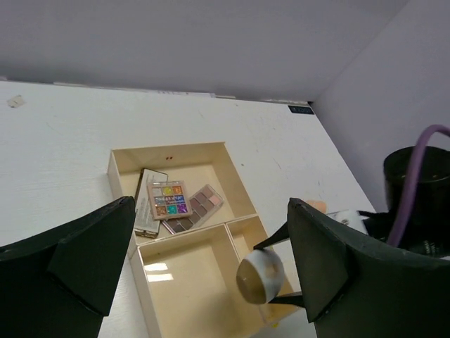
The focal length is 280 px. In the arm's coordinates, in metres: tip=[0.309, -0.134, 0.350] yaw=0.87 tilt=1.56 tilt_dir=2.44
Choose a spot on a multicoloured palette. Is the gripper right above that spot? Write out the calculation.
Multicoloured palette: at (167, 197)
Going straight down, the gripper lands at: (116, 316)
Error right in the image ≈ 0.041 m
Error up in the image ≈ 0.194 m
Image right, in the arm's axes = (cos(yaw), sin(yaw)) = (cos(0.87), sin(0.87)) = (0.645, 0.764)
Image up, in the arm's axes = (-sin(yaw), cos(yaw)) = (-0.764, 0.645)
Move = error right × image right + error up × image up = 0.041 × (0.645, 0.764) + 0.194 × (-0.764, 0.645) = (-0.122, 0.156) m
New position = tip + move = (0.309, -0.134) + (-0.122, 0.156) = (0.187, 0.022) m
Length of the move = √((-0.122)² + 0.156²) = 0.198 m
Lined up (within 0.02 m)? 0.198 ≥ 0.02, so no
